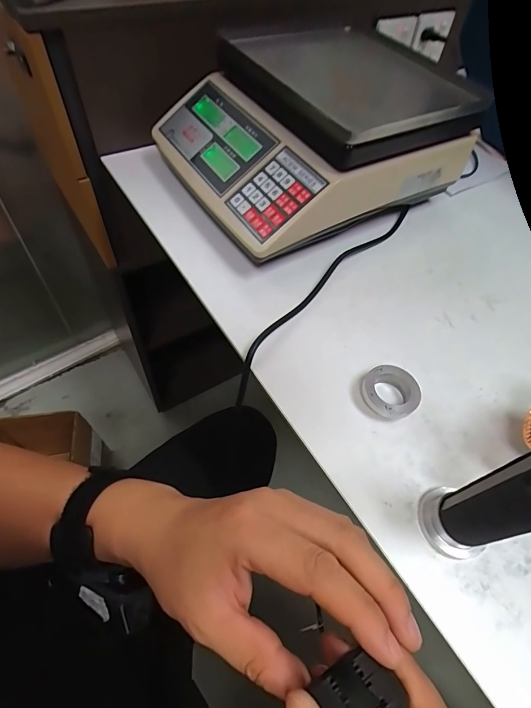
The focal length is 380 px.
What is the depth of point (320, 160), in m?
0.42
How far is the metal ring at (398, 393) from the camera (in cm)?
34.2
